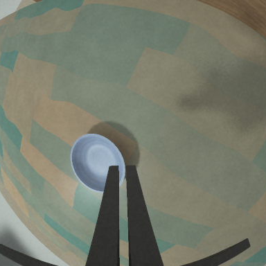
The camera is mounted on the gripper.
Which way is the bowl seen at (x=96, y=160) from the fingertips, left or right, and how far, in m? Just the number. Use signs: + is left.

+0.036

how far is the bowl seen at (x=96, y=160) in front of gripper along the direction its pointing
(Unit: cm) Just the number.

6.8

